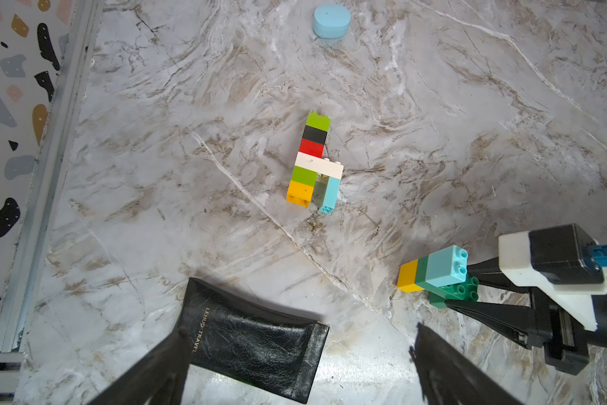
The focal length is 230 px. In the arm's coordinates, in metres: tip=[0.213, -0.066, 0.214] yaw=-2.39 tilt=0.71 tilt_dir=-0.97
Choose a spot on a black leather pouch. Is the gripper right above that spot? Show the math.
Black leather pouch: at (259, 345)
Spot straight below the gripper: (280, 290)
Error right in the picture ≈ -0.024 m
Error up in the picture ≈ -0.055 m
Picture right, in the arm's axes = (cos(yaw), sin(yaw)) = (cos(-2.39), sin(-2.39)) = (-0.731, -0.683)
Picture up, in the arm's axes = (-sin(yaw), cos(yaw)) = (0.683, -0.731)
Move = error right × picture right + error up × picture up = -0.024 × (-0.731, -0.683) + (-0.055) × (0.683, -0.731) = (-0.020, 0.057) m
Target = tip + move = (0.213, -0.066) + (-0.020, 0.057) = (0.193, -0.009) m
Distance to move = √((-0.020)² + 0.057²) = 0.060 m
Lined up (within 0.02 m)? 0.060 ≥ 0.02, so no
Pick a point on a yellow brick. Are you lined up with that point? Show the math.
Yellow brick: at (299, 191)
Spot straight below the gripper: (280, 290)
Error right in the picture ≈ 0.021 m
Error up in the picture ≈ 0.117 m
Picture right, in the arm's axes = (cos(yaw), sin(yaw)) = (cos(-2.39), sin(-2.39)) = (-0.731, -0.683)
Picture up, in the arm's axes = (-sin(yaw), cos(yaw)) = (0.683, -0.731)
Move = error right × picture right + error up × picture up = 0.021 × (-0.731, -0.683) + 0.117 × (0.683, -0.731) = (0.065, -0.100) m
Target = tip + move = (0.213, -0.066) + (0.065, -0.100) = (0.278, -0.166) m
Distance to move = √(0.065² + (-0.100)²) = 0.119 m
Lined up (within 0.02 m)? 0.119 ≥ 0.02, so no
